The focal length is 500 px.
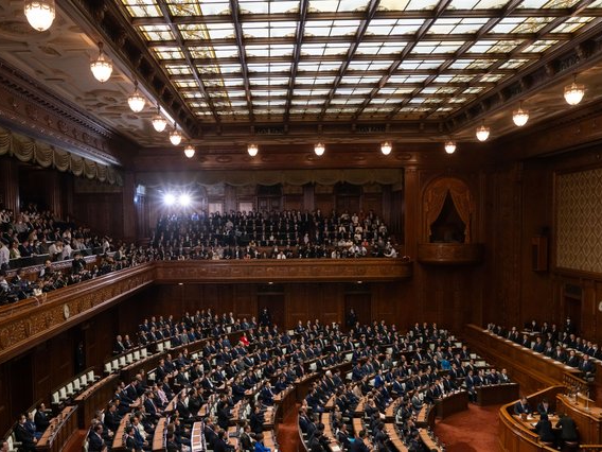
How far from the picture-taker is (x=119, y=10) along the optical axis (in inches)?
313

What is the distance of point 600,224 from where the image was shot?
14.6m

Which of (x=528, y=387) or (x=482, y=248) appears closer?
(x=528, y=387)

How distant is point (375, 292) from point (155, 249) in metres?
8.61

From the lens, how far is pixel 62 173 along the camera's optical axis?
19.0 m

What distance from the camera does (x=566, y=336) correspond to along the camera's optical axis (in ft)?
48.7

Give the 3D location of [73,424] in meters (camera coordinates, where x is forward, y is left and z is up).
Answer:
(10.28, 4.70, -4.11)

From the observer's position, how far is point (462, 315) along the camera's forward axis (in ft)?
63.2

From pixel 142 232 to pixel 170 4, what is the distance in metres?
13.7

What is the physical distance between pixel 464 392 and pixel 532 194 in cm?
781

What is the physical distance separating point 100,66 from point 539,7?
705cm

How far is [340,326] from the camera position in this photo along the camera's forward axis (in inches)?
770

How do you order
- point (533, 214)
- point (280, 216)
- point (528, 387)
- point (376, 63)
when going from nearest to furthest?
point (376, 63) < point (528, 387) < point (533, 214) < point (280, 216)

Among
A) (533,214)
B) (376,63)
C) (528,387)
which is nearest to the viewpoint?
(376,63)

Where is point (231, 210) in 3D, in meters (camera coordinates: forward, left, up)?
(21.74, 3.03, 0.67)

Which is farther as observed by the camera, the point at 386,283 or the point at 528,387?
the point at 386,283

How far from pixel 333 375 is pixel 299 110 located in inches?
310

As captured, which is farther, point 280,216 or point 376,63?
point 280,216

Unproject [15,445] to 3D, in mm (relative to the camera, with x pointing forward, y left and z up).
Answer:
(8796, 5054, -3872)

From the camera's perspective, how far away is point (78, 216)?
19.8 metres

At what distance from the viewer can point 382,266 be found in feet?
60.3

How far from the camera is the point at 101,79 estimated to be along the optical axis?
643 cm

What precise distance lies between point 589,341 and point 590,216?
3.72m
